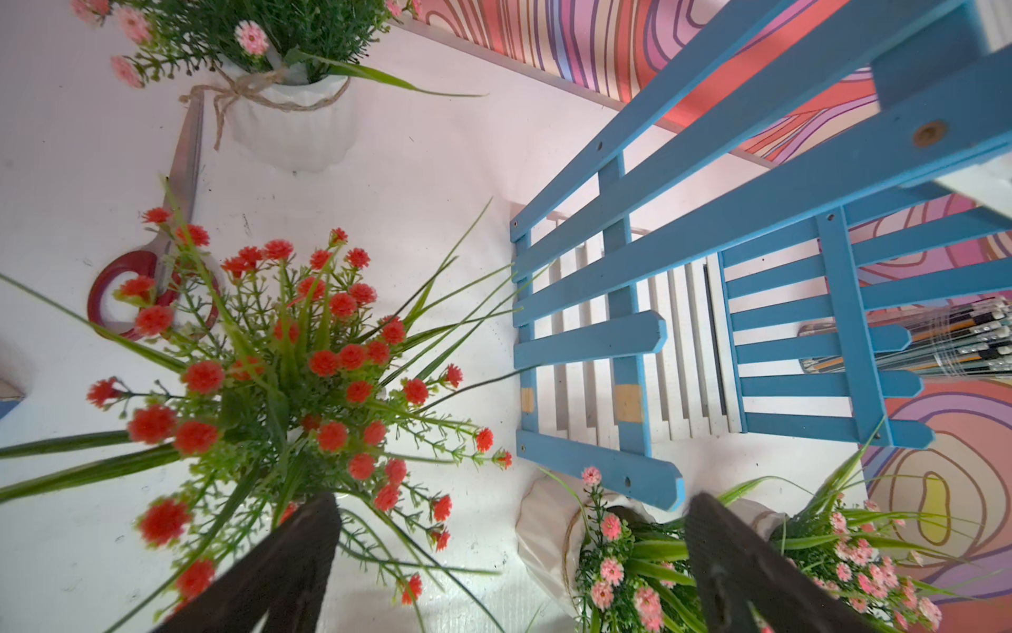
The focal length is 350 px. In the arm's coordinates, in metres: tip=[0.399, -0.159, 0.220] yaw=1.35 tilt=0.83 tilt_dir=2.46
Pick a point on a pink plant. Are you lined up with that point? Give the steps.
Pink plant: at (128, 75)
Spot straight below the gripper: (390, 444)
Offset right in the image ~ -0.133 m
Offset up in the image ~ 0.148 m
Image right, in the arm's axes = (cos(yaw), sin(yaw)) = (cos(1.35), sin(1.35)) = (0.219, 0.976)
Image up, in the arm's axes = (-sin(yaw), cos(yaw)) = (-0.976, 0.219)
Move = offset right * image right + offset up * image up = -0.133 * (0.219, 0.976) + 0.148 * (-0.976, 0.219) = (-0.174, -0.097) m
Target = tip + move = (0.399, -0.159) + (-0.174, -0.097) = (0.225, -0.256) m
Length of the move = sqrt((-0.174)**2 + (-0.097)**2) = 0.199 m
Lined up (within 0.02 m)? 0.199 >= 0.02, so no
